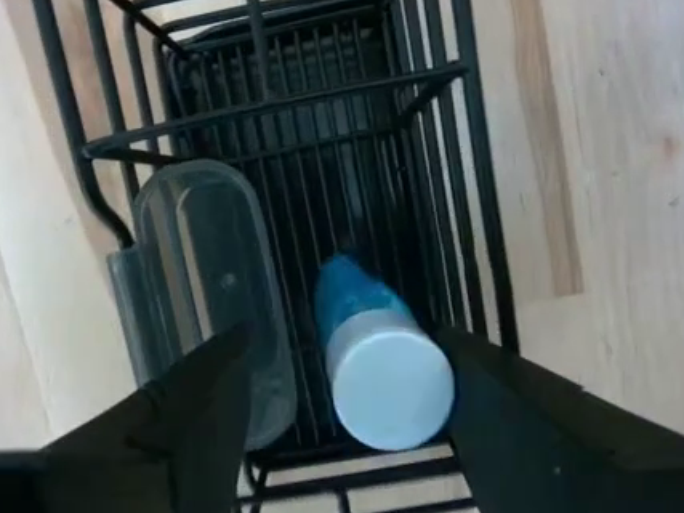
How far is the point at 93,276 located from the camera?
198 millimetres

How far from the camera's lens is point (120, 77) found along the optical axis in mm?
186

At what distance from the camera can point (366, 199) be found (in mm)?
186

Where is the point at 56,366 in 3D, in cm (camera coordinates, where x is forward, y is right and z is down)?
(20.4, -11.8, 4.5)

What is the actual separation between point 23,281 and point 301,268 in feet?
0.377

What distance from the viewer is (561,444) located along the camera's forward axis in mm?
67

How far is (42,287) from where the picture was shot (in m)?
0.199

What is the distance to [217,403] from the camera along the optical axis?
7.6 cm

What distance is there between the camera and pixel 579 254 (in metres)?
0.194

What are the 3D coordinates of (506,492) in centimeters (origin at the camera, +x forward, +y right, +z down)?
(8.1, 2.5, 3.6)

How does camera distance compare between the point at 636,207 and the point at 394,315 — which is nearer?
the point at 394,315

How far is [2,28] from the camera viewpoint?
0.184 metres

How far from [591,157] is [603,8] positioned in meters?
0.050

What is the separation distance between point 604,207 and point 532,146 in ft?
0.110

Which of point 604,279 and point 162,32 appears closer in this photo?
point 162,32
